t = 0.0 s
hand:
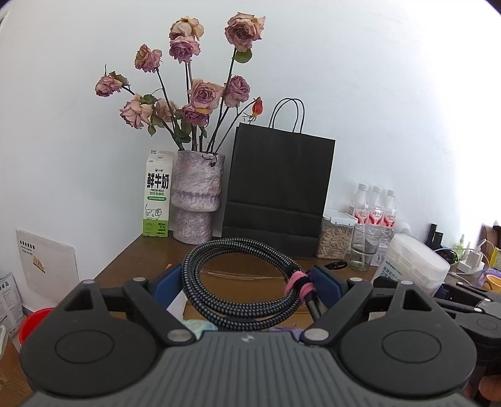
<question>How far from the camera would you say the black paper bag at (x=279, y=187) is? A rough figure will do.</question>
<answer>58 cm</answer>
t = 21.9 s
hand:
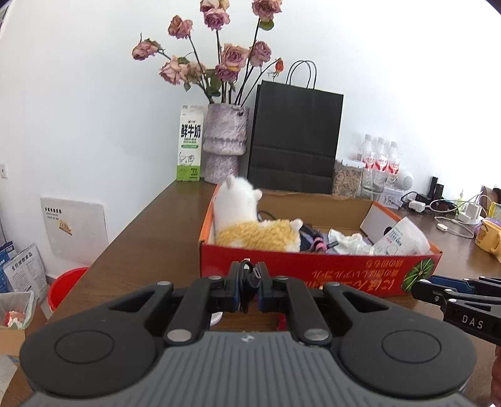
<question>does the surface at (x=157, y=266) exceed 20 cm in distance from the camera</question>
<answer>Yes</answer>
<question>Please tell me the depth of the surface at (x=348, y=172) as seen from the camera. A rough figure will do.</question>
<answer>69 cm</answer>
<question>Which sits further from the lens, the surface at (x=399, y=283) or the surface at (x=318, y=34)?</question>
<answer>The surface at (x=318, y=34)</answer>
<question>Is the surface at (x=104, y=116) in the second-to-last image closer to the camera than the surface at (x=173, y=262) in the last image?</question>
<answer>No</answer>
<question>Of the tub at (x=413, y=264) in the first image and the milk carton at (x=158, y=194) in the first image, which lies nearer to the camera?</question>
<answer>The tub</answer>
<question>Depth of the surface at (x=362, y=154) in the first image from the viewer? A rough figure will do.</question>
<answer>68 cm</answer>
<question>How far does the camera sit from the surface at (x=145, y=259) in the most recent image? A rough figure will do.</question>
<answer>30 cm</answer>
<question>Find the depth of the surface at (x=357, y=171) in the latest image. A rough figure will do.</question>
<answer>69 cm</answer>
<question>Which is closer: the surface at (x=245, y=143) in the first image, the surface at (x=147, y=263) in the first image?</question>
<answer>The surface at (x=147, y=263) in the first image</answer>
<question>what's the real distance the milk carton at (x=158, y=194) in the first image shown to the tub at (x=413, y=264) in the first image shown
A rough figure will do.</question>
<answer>58 cm</answer>
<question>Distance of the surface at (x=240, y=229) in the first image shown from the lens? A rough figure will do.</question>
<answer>60 cm</answer>
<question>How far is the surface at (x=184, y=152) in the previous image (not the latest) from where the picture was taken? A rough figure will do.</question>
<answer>55 cm</answer>
